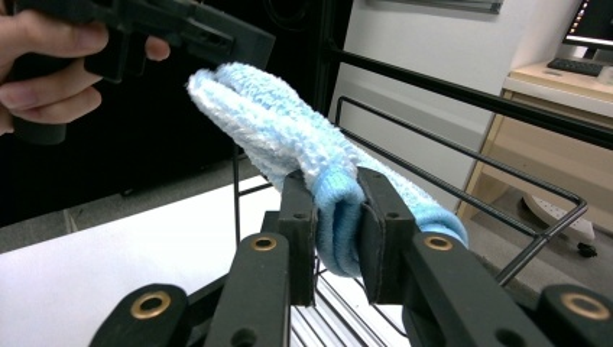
depth from camera for the point at <90, 32>
Give it in cm. No need to be exact.
14 centimetres or so.
Does the point at <299, 260> appear deeper in the image than the cloth at pixel <268, 123>? Yes or no?
No.
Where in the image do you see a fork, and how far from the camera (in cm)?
I don't see a fork.
Depth-wise, which is further back, the point at <51, 201> or the point at <485, 216>?
The point at <485, 216> is farther.
